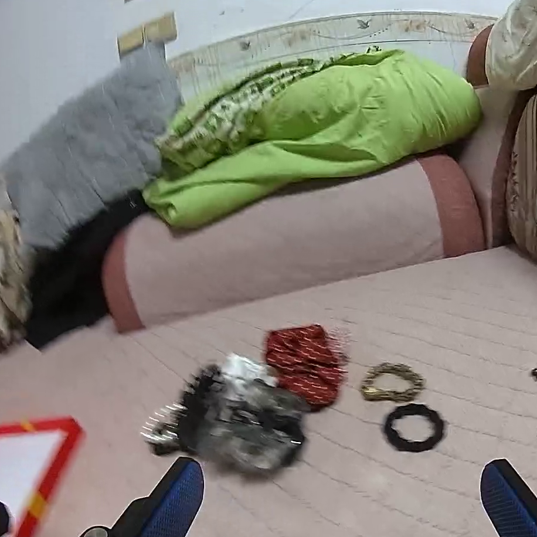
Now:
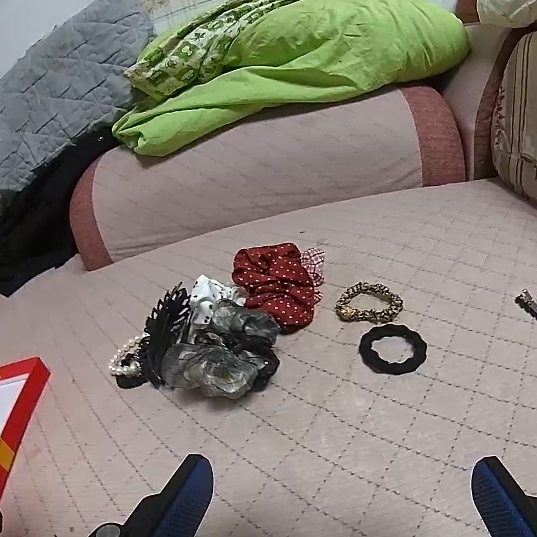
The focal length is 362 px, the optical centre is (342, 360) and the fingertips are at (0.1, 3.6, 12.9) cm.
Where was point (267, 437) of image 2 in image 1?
[294, 510]
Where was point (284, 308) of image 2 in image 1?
[311, 388]
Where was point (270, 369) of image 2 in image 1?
[298, 447]
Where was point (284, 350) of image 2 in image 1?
[311, 429]
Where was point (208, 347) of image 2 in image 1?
[241, 425]
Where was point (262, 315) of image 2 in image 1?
[291, 396]
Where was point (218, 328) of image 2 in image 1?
[250, 406]
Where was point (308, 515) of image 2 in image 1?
out of view
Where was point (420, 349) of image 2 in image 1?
[439, 428]
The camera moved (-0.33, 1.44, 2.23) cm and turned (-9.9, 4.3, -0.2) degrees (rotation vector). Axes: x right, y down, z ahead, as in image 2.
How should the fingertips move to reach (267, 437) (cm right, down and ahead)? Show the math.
Same point in image 1: (294, 510)
Lens distortion: too large to triangulate
Estimated depth ~ 26.2 cm
Right of the camera ~ -5.6 cm
Down from the camera ~ 5.8 cm
Offset = (right, down, depth) - fingertips = (-5.6, 5.8, 26.2) - (0.1, 3.6, 12.9) = (-5.7, 2.2, 13.3) cm
Between the fingers? no
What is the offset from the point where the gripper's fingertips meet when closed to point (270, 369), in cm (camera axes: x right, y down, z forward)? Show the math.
Same point in image 1: (298, 447)
Lens distortion: too large to triangulate
Estimated depth ~ 28.2 cm
Right of the camera = (x - centre x) * depth / focal length = (270 - 342) * 28.2 / 362 = -5.6 cm
Down from the camera = (y - centre y) * depth / focal length = (369 - 360) * 28.2 / 362 = 0.7 cm
Offset = (right, down, depth) - fingertips = (-5.6, 0.7, 28.2) - (0.1, 3.6, 12.9) = (-5.7, -2.9, 15.3) cm
Between the fingers? no
